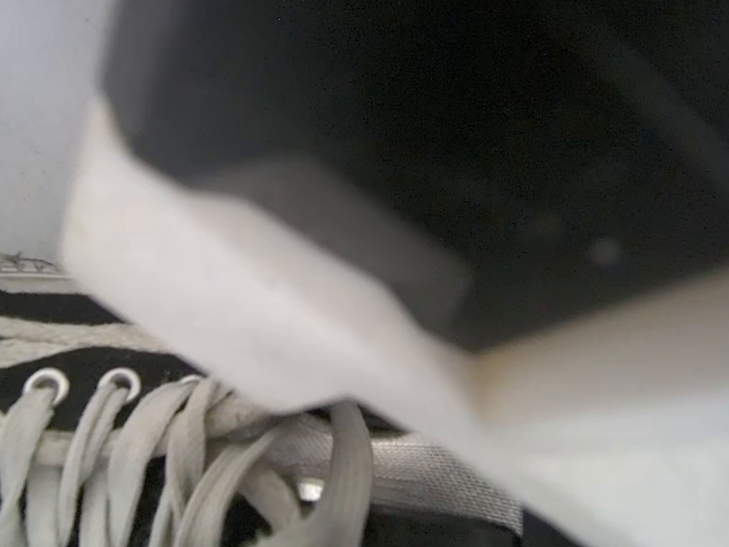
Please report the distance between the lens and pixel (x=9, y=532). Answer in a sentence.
Seen from the camera, pixel (x=9, y=532) lies at a depth of 8.1 cm.

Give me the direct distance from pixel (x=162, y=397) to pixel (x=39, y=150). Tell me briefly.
Straight-line distance, pixel (x=162, y=397) to pixel (x=39, y=150): 9.1 cm.

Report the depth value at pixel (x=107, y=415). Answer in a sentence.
The distance between the camera and pixel (x=107, y=415) comes out to 8.9 cm.

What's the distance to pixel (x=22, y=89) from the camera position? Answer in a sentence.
In this image, the depth of pixel (x=22, y=89) is roughly 12.7 cm.

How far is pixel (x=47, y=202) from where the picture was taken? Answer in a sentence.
The z-distance from the camera to pixel (x=47, y=202) is 13.4 cm.

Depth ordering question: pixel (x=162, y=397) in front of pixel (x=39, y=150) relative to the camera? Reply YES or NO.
YES

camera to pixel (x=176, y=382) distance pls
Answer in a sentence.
In this image, the depth of pixel (x=176, y=382) is roughly 9.5 cm.

